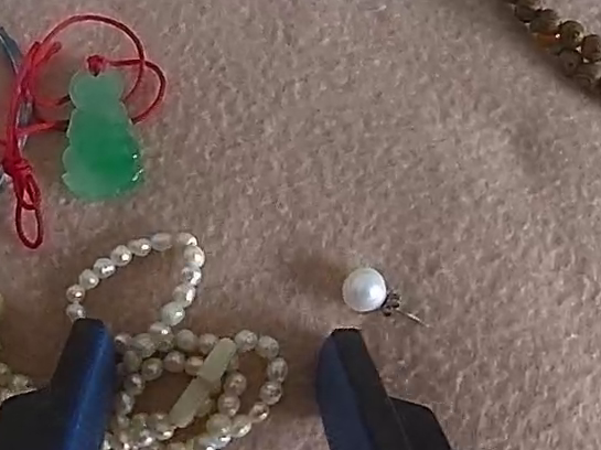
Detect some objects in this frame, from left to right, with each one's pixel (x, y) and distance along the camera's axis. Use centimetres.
- green jade pendant: [103, 158], 14.0 cm
- pearl earring: [365, 289], 12.4 cm

